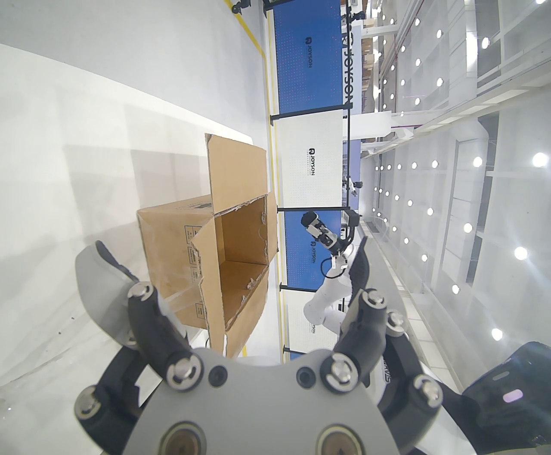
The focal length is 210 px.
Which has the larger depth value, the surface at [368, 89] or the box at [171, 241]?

The surface at [368, 89].

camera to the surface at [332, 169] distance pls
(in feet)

10.0 ft.

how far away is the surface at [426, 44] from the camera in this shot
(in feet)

14.4 ft.

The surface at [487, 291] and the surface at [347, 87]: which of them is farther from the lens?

The surface at [487, 291].

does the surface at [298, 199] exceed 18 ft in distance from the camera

No.

